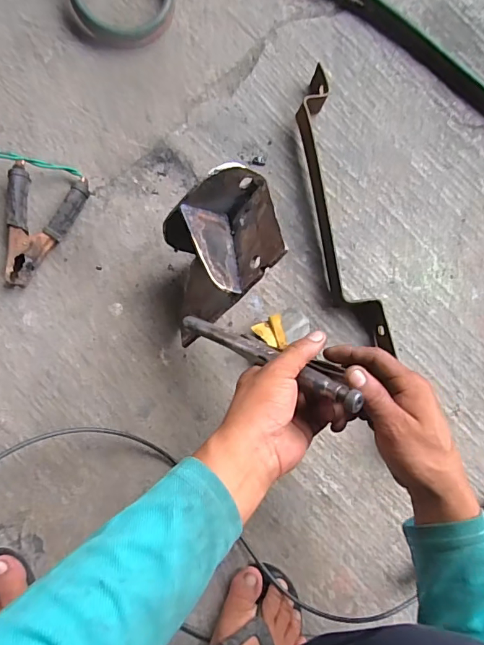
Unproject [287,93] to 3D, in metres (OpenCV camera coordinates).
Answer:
(0.061, -0.307, 0.594)

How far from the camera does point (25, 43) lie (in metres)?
0.557

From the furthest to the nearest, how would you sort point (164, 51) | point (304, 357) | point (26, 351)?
point (164, 51) → point (26, 351) → point (304, 357)

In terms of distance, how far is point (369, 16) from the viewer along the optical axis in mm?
622

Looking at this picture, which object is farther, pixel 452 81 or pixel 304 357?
pixel 452 81

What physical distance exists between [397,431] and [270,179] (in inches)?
14.40

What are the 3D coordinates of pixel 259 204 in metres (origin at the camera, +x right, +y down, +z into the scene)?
(0.018, -0.121, 0.453)

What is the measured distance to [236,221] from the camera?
48.1cm

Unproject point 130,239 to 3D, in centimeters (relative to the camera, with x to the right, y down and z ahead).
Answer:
(-13.8, -10.2, 54.8)

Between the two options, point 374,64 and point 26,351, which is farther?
point 374,64

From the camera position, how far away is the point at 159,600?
0.273m

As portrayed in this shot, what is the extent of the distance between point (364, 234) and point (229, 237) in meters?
0.208

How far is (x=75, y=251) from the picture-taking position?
0.539 meters

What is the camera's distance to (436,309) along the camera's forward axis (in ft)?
1.897

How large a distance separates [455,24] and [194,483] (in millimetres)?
713

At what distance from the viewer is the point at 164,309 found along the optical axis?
54.2cm

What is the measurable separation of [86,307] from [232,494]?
12.42 inches

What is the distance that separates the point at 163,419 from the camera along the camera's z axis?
529 millimetres

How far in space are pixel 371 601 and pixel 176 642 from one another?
23.5 centimetres

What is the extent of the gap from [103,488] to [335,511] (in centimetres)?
28.0

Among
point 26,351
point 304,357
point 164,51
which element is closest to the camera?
point 304,357

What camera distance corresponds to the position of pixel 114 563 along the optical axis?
0.275 meters

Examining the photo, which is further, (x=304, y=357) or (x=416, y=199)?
(x=416, y=199)
